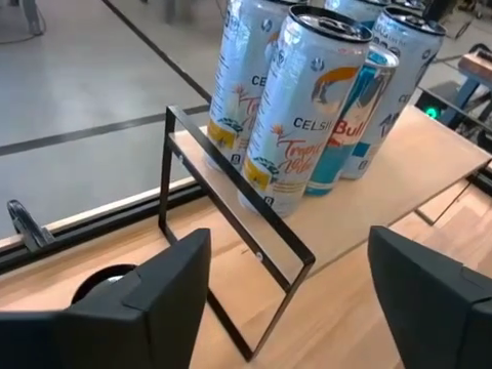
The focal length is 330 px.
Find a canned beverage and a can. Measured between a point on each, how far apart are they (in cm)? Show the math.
Canned beverage: at (323, 41), depth ≈ 18.5 cm
Can: at (364, 97), depth ≈ 24.6 cm
Difference in the image plane ≈ 4.5 cm
Depth difference = 24.6 − 18.5 = 6.1 cm
Straight-line distance = √(difference in the image plane² + depth difference²) = √(4.5² + 6.1²) = 7.6 cm
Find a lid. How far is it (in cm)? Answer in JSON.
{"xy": [323, 21], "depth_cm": 20.3}
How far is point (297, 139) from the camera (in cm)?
22.8
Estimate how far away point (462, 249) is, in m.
0.542
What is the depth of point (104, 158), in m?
1.665
